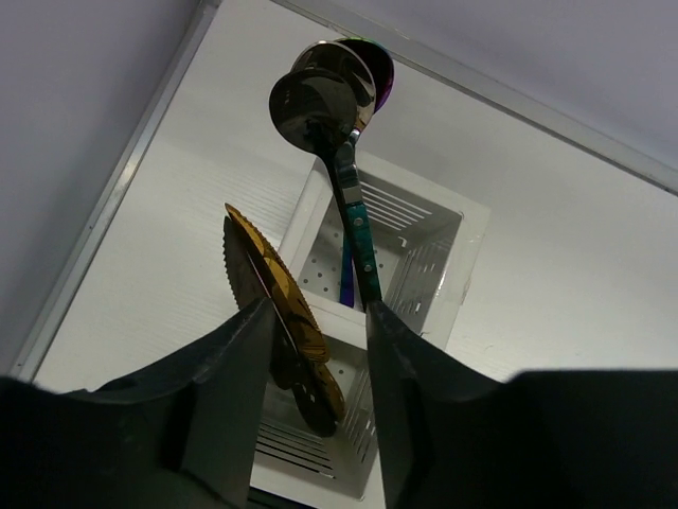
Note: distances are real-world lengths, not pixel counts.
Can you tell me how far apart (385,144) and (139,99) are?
0.222m

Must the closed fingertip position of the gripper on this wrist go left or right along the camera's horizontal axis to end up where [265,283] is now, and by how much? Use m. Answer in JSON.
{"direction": "left", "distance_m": 0.022}

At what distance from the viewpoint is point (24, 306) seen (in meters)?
0.331

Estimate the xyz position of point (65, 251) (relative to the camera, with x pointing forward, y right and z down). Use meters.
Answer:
(0.345, -0.227, -0.008)

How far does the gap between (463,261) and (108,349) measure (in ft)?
0.908

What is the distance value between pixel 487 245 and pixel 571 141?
0.141 metres

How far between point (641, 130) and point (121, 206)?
0.483 m

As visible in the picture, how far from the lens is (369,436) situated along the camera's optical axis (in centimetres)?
24.2

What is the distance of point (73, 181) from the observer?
13.01 inches

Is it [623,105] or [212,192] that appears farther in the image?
[623,105]

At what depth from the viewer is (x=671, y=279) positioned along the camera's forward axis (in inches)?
15.72

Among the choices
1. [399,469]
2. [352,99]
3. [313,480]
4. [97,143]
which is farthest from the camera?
[97,143]

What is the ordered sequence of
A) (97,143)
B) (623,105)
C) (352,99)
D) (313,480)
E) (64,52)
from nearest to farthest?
(352,99)
(313,480)
(64,52)
(97,143)
(623,105)

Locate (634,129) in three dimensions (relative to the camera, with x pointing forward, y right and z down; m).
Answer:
(0.399, 0.292, -0.128)

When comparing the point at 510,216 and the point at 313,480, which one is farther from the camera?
the point at 510,216

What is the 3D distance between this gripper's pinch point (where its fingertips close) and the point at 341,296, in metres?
0.178

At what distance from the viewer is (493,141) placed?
1.276ft

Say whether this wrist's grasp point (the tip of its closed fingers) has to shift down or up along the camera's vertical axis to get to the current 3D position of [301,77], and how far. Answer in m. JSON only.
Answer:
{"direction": "up", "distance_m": 0.089}

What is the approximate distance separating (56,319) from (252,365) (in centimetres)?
29.7

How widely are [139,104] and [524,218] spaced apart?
36.6 cm

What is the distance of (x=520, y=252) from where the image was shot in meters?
0.381

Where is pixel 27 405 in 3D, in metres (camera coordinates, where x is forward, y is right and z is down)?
(0.035, -0.026, 0.012)

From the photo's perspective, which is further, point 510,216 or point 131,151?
point 510,216

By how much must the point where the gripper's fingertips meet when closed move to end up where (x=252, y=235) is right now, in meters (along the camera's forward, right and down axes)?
(0.011, -0.026, -0.027)

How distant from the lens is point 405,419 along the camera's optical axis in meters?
0.066

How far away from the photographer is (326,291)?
1.095 feet

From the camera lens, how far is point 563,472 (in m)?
0.029
